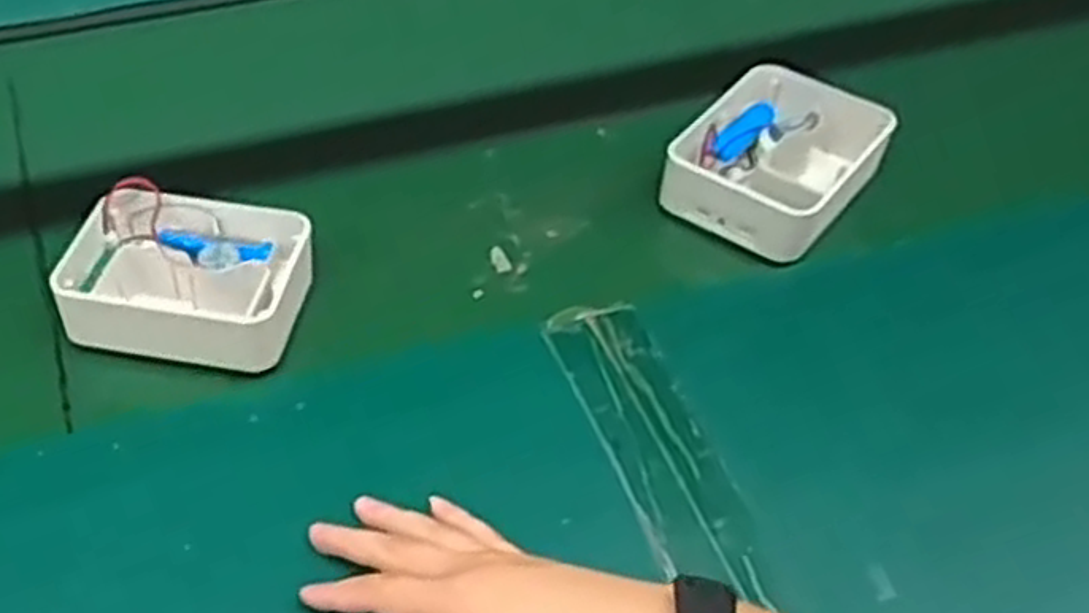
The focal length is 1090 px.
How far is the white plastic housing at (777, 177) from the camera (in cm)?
68.8
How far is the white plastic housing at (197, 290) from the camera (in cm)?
63.2
